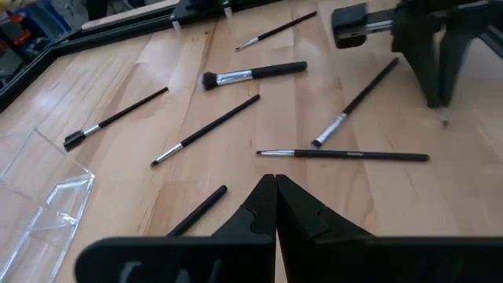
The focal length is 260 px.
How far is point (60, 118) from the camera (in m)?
0.38
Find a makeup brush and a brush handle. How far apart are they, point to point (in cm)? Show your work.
Makeup brush: pixel (212, 79), depth ≈ 32.6 cm
Brush handle: pixel (277, 70), depth ≈ 31.2 cm
Offset in the image plane ≈ 8.2 cm
Depth offset = 32.6 − 31.2 = 1.4 cm
Total distance = √(offset in the image plane² + depth offset²) = √(8.2² + 1.4²) = 8.3 cm
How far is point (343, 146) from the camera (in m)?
0.22
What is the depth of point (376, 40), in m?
0.31
